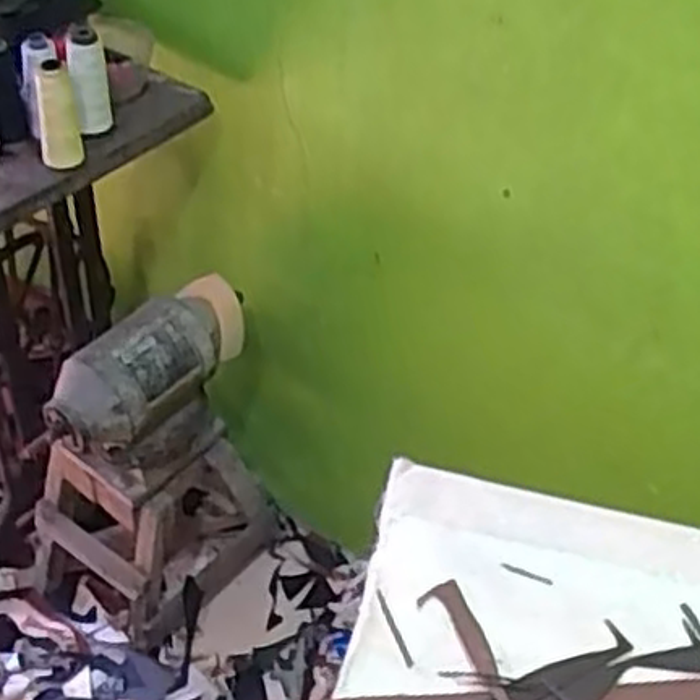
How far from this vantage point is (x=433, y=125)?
1268mm

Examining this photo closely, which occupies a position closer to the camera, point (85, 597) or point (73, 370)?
point (73, 370)

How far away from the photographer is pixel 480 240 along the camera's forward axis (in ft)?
4.233

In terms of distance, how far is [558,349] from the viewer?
1.266 metres

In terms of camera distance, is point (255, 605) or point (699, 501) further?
point (255, 605)

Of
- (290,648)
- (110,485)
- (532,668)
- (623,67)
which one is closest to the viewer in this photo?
(532,668)

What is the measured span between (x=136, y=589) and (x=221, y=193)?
576 millimetres

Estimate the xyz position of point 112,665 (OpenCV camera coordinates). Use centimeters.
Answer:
(-35.2, 46.9, 155.8)

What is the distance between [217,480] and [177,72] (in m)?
0.561

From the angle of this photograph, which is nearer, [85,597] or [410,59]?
[410,59]

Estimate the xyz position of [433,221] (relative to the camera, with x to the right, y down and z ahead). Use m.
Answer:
(0.098, -0.153, 1.343)

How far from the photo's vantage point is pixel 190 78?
1.390 metres

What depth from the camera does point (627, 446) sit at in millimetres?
1246

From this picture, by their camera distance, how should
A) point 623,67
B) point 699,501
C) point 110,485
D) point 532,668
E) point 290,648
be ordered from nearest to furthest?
point 532,668
point 623,67
point 699,501
point 110,485
point 290,648

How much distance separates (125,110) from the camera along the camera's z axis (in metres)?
1.303

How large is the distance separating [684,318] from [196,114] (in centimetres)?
63.2

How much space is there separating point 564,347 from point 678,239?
0.632 ft

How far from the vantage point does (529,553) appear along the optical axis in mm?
804

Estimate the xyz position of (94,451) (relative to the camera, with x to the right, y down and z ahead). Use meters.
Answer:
(-0.337, 0.133, 1.406)

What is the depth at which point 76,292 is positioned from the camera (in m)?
1.708

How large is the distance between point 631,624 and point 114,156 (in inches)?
33.45

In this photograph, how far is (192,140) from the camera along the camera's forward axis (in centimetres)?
147.8

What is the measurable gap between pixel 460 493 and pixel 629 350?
43.5 cm
